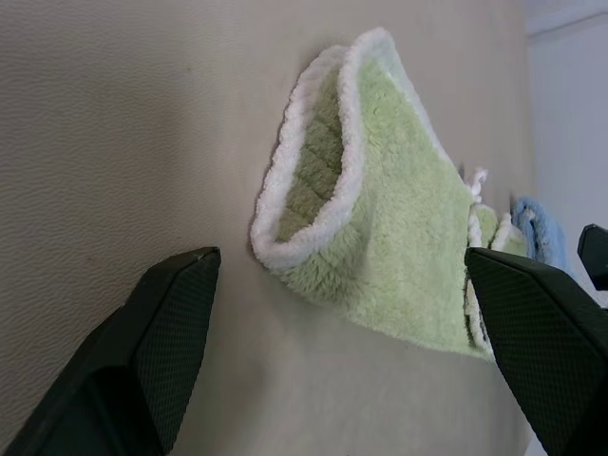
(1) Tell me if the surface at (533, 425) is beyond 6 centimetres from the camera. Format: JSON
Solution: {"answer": true}
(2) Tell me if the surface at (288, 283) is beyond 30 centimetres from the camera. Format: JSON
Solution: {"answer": false}
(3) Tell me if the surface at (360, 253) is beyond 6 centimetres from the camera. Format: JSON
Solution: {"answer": true}
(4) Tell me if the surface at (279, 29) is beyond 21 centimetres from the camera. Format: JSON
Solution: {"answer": false}
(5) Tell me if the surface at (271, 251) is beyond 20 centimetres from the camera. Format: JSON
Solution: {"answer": false}
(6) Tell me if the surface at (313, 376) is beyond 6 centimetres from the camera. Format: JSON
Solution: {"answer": true}
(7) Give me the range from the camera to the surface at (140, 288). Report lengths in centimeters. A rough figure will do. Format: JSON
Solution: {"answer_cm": 7}
